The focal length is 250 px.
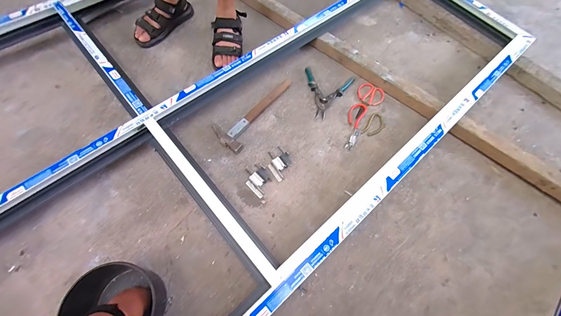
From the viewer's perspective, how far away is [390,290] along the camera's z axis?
0.654m

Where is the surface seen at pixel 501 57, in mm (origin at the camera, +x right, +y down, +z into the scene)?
(765, -345, 861)

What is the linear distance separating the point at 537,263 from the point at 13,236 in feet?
4.708

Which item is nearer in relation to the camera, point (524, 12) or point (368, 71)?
point (368, 71)

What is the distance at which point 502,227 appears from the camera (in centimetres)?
73.3

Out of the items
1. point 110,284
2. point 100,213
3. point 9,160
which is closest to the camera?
point 110,284

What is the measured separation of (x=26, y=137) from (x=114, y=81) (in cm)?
37.6

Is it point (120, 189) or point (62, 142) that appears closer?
point (120, 189)

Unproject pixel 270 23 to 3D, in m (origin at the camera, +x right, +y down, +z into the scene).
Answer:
(-0.037, -0.521, 0.965)

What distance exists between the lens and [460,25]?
0.984m

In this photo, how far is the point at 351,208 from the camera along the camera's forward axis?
631 mm

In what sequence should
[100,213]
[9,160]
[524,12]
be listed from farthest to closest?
[524,12], [9,160], [100,213]

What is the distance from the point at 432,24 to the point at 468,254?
0.897m

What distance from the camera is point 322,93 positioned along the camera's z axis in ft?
2.868

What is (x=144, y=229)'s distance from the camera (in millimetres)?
676

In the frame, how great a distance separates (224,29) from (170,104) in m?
0.356

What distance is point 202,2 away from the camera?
39.58 inches

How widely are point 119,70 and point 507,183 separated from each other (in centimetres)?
125.7

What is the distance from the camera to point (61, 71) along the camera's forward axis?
34.93 inches

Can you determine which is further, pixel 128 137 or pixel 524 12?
pixel 524 12

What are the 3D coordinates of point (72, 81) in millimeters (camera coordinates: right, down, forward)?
(-733, -270, 880)

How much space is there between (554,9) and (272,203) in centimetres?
154.1

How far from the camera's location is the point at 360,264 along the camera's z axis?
0.674m
